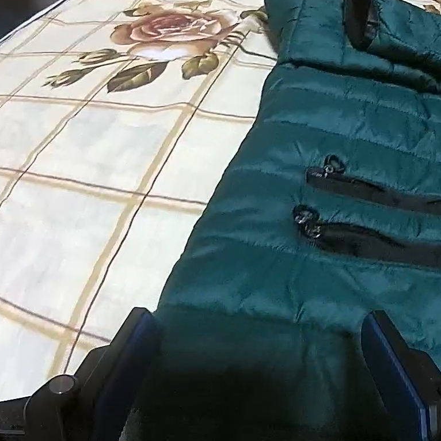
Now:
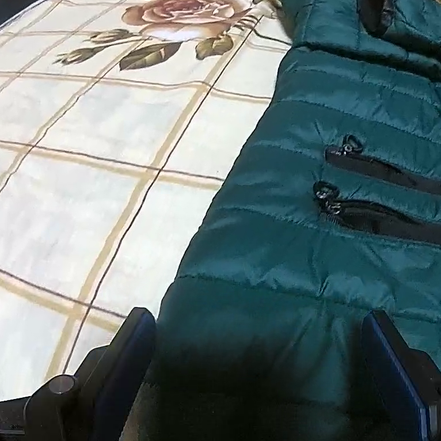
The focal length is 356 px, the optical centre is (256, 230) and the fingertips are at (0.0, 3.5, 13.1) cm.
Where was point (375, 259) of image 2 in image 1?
[352, 284]
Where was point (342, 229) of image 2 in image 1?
[322, 254]
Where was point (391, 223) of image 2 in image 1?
[371, 245]
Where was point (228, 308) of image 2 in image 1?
[207, 336]
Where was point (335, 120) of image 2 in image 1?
[317, 140]
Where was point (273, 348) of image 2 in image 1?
[251, 374]
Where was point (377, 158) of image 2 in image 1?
[360, 178]
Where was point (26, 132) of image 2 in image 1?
[17, 157]
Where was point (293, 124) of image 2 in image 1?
[275, 146]
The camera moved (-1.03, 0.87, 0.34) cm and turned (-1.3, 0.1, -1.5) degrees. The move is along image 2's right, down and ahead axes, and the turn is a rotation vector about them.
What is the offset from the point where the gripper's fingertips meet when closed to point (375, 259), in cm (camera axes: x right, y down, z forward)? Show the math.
Same point in image 1: (352, 284)
Lens distortion: small
Without the rotation = (352, 284) rotated by (1.3, -0.1, 1.5) degrees = (350, 278)
Disparity in x = 350 - 375 = -25 px
Pixels from centre = 350 - 256 = 94 px
Depth = (focal length * move right - pixels from centre * move ahead) / disparity = (356 * (-1.03) - 94 * 0.34) / (-25) = (-366.68 - 31.96) / (-25) = -398.64 / (-25) = 15.9 cm
Right of the camera ≈ 5.5 cm
Down from the camera ≈ 1.4 cm
Offset = (right, down, depth) - fingertips = (5.5, 1.4, 15.9) - (0.0, 3.5, 13.1) = (5.5, -2.1, 2.8) cm
Between the fingers? no
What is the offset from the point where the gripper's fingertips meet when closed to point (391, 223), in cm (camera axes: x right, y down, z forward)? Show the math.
Same point in image 1: (371, 245)
Lens distortion: too large to triangulate
Depth ≈ 17.3 cm
Right of the camera ≈ 6.9 cm
Down from the camera ≈ -0.3 cm
Offset = (right, down, depth) - fingertips = (6.9, -0.3, 17.3) - (0.0, 3.5, 13.1) = (6.9, -3.8, 4.2) cm
Between the fingers? no
